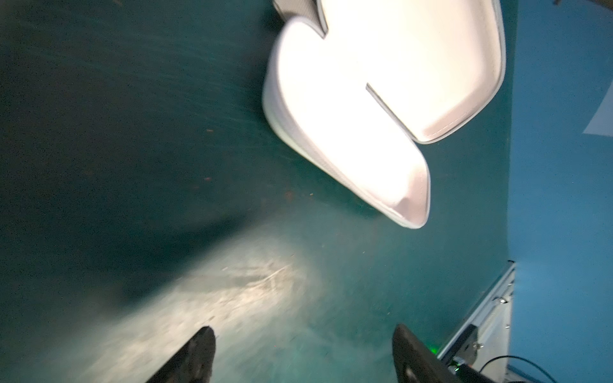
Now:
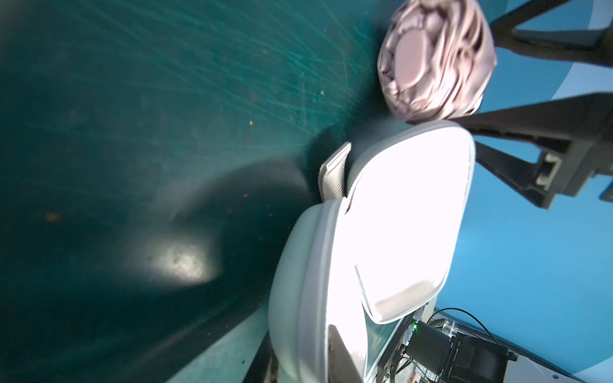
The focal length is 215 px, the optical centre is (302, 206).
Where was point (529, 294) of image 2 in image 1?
out of view
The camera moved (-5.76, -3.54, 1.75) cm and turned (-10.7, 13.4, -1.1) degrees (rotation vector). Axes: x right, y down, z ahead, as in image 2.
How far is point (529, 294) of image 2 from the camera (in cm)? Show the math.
In image 1: out of view, so can't triangulate
Estimated depth ≈ 52.1 cm
